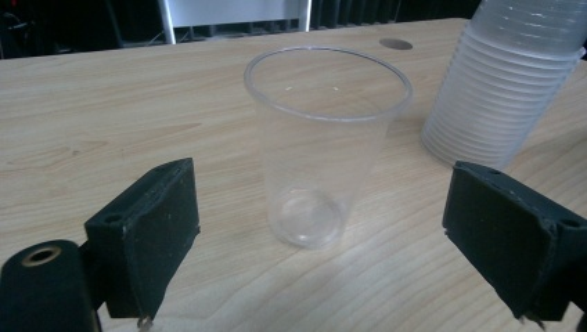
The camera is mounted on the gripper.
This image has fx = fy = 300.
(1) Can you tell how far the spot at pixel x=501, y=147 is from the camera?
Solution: 21.2 centimeters
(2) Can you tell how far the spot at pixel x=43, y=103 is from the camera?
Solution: 26.8 centimeters
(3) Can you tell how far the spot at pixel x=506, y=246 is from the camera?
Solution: 7.4 centimeters
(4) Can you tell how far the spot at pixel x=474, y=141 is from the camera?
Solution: 21.3 centimeters
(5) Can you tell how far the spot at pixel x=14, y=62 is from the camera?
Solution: 32.3 centimeters
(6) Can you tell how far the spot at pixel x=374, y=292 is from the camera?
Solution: 15.3 centimeters
